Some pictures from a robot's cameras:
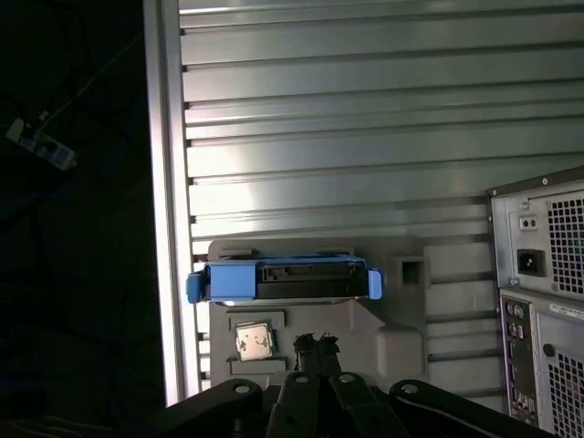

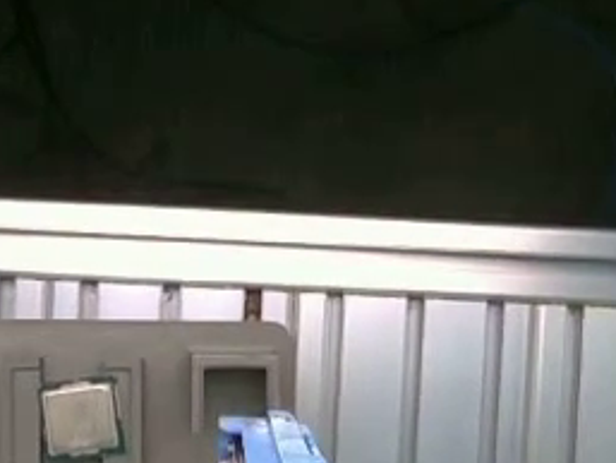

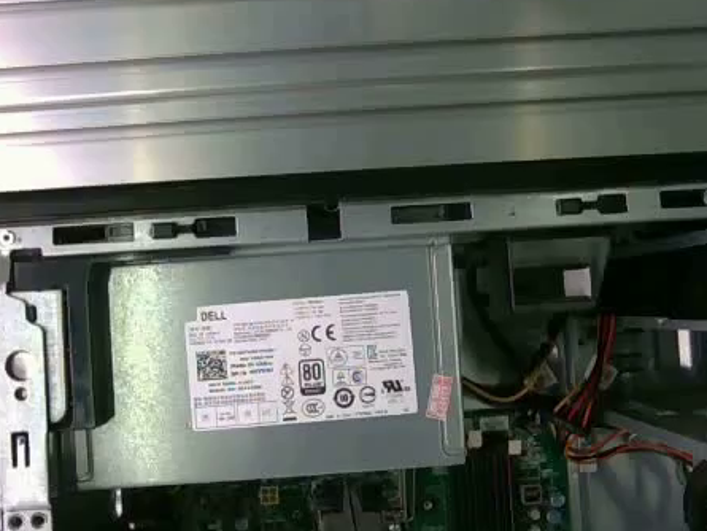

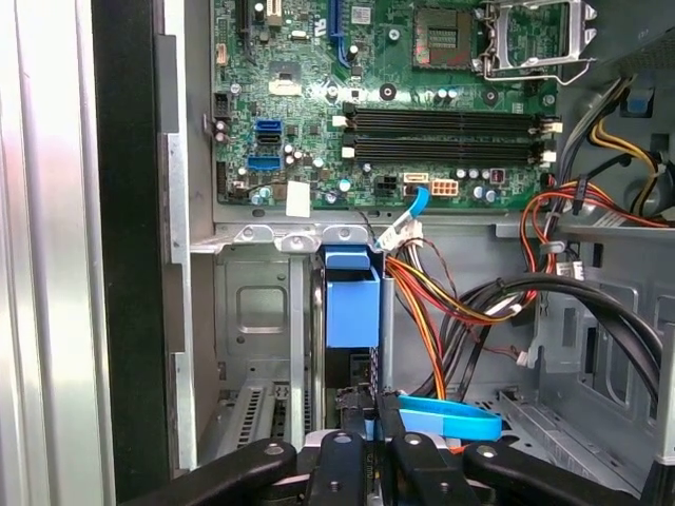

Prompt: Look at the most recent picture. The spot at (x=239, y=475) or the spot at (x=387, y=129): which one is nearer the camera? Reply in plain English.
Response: In the comparison between the spot at (x=239, y=475) and the spot at (x=387, y=129), the closer to the camera is the spot at (x=239, y=475).

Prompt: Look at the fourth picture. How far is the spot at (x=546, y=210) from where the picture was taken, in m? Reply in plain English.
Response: Measured from the camera, the spot at (x=546, y=210) is 0.318 metres away.

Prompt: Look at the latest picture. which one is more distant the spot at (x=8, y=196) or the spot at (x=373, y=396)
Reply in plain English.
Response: Between the spot at (x=8, y=196) and the spot at (x=373, y=396), the greater distance from the camera belongs to the spot at (x=8, y=196).

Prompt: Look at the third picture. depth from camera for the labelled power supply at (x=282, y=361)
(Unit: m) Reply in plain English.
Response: The camera's distance to the labelled power supply at (x=282, y=361) comes out to 0.212 metres.

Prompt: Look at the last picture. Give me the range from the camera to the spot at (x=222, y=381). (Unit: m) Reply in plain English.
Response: The spot at (x=222, y=381) has a depth from the camera of 0.325 metres.

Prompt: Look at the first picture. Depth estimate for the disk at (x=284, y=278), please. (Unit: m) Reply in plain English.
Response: The distance from the camera to the disk at (x=284, y=278) is 0.213 metres.

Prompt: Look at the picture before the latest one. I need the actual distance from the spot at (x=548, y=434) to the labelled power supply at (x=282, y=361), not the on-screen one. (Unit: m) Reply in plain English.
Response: Measured in 3D, the distance from the spot at (x=548, y=434) to the labelled power supply at (x=282, y=361) is 0.206 metres.

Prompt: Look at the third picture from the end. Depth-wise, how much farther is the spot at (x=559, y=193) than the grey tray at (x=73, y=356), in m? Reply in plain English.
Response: From the camera, the spot at (x=559, y=193) is more distant than the grey tray at (x=73, y=356) by 0.880 metres.

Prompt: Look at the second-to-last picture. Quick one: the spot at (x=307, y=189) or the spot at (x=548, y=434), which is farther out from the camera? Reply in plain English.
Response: Between the spot at (x=548, y=434) and the spot at (x=307, y=189), the greater distance from the camera belongs to the spot at (x=548, y=434).

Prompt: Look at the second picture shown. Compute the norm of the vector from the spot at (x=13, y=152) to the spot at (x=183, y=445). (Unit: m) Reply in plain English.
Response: As the crow flies, the spot at (x=13, y=152) to the spot at (x=183, y=445) is 0.894 metres.

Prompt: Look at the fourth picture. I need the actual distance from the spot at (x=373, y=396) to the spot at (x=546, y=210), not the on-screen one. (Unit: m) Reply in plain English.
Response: A straight line from the spot at (x=373, y=396) to the spot at (x=546, y=210) would be 0.229 metres long.

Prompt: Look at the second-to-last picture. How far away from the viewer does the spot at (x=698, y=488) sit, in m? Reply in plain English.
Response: The depth of the spot at (x=698, y=488) is 0.311 metres.

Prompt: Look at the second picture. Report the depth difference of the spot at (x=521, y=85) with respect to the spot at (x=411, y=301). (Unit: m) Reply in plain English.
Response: The front-to-back separation from the spot at (x=411, y=301) back to the spot at (x=521, y=85) is 0.843 metres.

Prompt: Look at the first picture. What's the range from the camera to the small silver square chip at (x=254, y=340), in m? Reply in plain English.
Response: The distance between the lens and the small silver square chip at (x=254, y=340) is 0.343 metres.

